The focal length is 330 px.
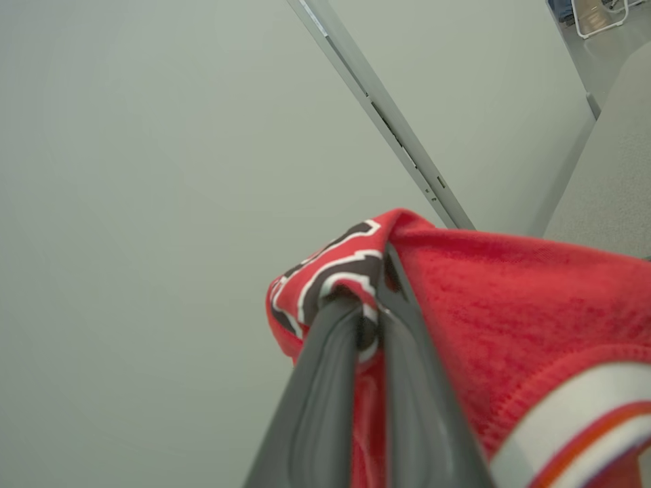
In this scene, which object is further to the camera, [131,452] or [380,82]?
[380,82]

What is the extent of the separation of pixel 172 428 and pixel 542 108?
1340mm

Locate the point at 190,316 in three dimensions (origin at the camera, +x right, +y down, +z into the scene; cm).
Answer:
(-20.6, 11.2, 53.0)

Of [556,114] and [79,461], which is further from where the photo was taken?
[556,114]

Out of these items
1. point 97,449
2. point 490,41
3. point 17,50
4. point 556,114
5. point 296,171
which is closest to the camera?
point 17,50

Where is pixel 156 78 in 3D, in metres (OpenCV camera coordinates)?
(-0.256, -0.252, 0.511)

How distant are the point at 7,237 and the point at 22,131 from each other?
0.438 ft

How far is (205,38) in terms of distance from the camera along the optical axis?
55.3 centimetres

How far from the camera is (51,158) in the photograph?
443 millimetres

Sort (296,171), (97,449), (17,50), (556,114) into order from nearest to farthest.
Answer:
(17,50) < (97,449) < (296,171) < (556,114)

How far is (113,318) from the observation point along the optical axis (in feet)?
1.579

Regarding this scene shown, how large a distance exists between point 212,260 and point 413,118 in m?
0.561

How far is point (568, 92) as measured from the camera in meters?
1.136

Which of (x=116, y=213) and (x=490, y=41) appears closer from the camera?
(x=116, y=213)

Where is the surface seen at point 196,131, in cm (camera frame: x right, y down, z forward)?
(-20.5, -18.1, 54.1)

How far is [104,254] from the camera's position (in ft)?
1.566

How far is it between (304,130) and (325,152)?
0.193 ft

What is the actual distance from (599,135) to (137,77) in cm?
95.4

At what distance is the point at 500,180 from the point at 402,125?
0.374 m

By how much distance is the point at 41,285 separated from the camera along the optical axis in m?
0.442

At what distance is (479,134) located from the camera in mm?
881

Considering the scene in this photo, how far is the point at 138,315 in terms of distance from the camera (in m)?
0.496

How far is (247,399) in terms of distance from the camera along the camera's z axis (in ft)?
1.849
